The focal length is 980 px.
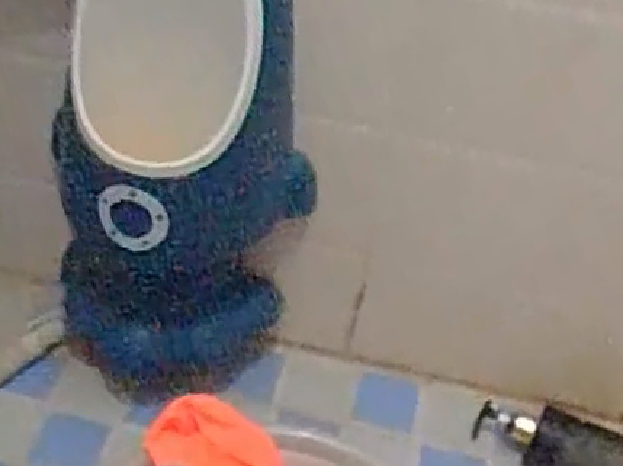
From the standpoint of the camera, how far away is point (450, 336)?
1098 millimetres

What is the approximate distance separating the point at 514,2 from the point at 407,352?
1.412ft

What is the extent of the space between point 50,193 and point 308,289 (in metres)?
0.31

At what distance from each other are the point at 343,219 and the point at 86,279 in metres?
0.31

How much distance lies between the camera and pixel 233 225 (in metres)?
1.06

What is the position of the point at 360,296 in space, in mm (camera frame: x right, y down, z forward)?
(54, 71, 1091)

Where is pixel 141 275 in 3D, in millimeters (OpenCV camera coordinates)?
(-193, 48, 1097)

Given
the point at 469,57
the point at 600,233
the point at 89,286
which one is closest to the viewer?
the point at 469,57

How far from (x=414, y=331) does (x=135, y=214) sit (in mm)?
402

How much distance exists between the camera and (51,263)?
3.621 feet

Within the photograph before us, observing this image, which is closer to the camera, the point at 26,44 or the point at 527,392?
the point at 26,44

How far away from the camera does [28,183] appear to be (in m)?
1.07

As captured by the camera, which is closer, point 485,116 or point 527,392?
point 485,116

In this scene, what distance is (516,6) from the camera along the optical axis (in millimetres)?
855

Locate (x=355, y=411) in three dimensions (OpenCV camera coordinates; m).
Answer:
(0.047, 0.196, 1.071)

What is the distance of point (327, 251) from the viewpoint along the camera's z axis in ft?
3.50

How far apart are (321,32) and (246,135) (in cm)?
14.2

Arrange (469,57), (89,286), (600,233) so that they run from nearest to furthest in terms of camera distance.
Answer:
(469,57) → (600,233) → (89,286)

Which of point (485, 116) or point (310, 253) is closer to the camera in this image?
point (485, 116)

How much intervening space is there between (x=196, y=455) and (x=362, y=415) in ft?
0.90

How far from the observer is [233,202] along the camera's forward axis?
1.04 m

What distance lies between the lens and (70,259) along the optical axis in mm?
1101

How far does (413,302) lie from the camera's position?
1086mm
